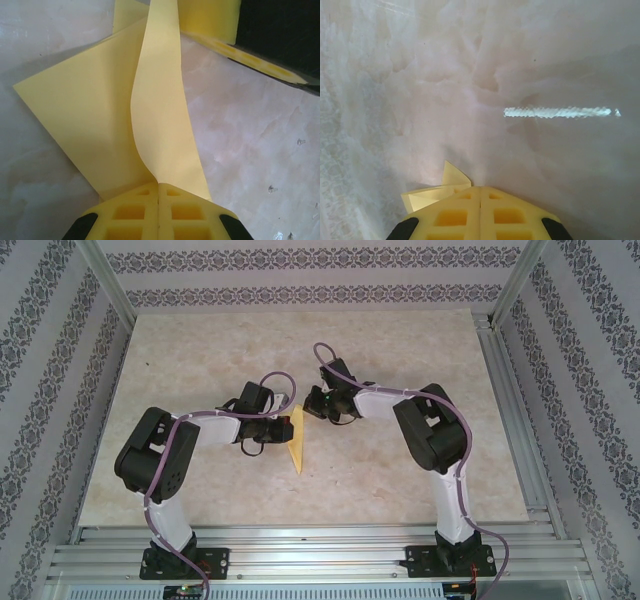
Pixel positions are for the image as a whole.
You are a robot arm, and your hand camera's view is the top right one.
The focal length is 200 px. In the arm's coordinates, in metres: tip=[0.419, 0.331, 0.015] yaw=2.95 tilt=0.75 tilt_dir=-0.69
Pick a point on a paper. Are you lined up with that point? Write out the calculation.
Paper: pixel (432, 194)
Where the gripper would land if it went straight down: (485, 193)
Gap right in the image ≈ -0.041 m
Gap up in the image ≈ -0.013 m
Image right, in the arm's axes = (cos(yaw), sin(yaw)) = (cos(2.95), sin(2.95)) = (-0.982, 0.190)
Image up, in the arm's axes = (-sin(yaw), cos(yaw)) = (-0.190, -0.982)
Move = gap right · image right + gap up · image up = -0.041 · (-0.982, 0.190) + (-0.013) · (-0.190, -0.982) = (0.043, 0.005) m
Goal = tip + move = (0.419, 0.331) + (0.043, 0.005) = (0.462, 0.336) m
Distance to move = √(0.043² + 0.005²) = 0.043 m
Lined up (within 0.02 m)? 0.043 ≥ 0.02, so no
